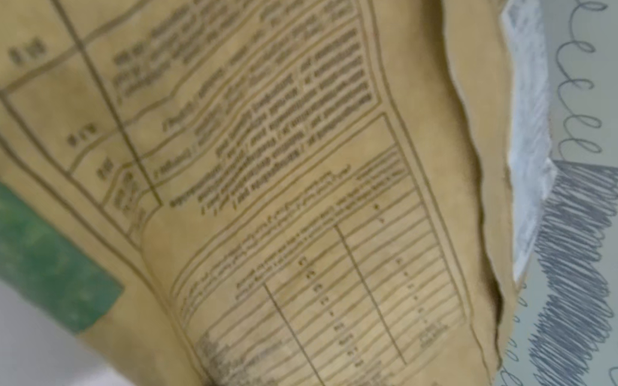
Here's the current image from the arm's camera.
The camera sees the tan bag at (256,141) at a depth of 3.4 inches.
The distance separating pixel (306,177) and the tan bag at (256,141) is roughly 0.6 inches.
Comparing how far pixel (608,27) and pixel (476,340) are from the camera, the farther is pixel (608,27).
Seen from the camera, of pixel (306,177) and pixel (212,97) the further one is pixel (306,177).
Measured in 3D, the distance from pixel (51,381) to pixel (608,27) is 9.0 inches.
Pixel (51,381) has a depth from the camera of 3.5 inches.
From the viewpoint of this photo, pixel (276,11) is 3.1 inches away.
